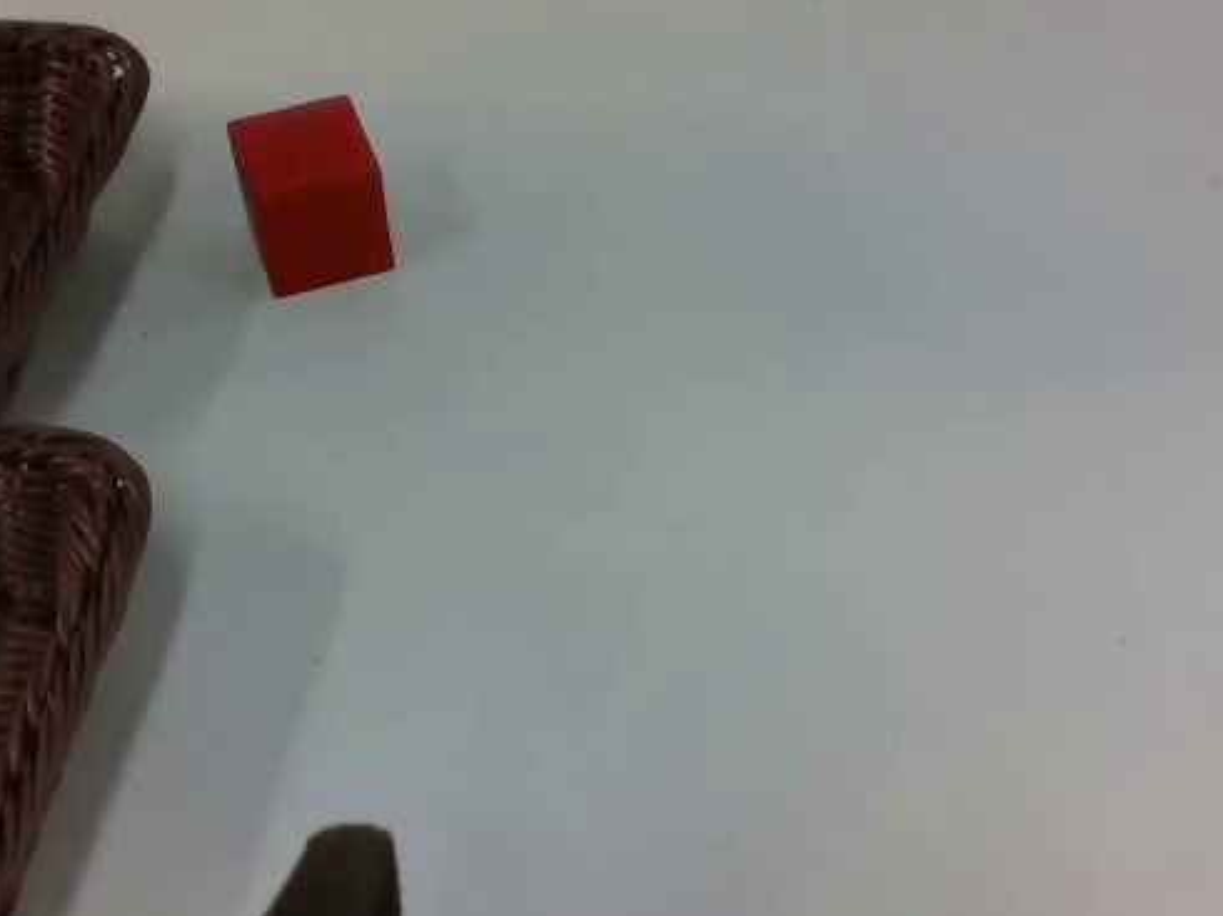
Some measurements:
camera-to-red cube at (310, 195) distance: 552 mm.
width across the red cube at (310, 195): 50 mm.
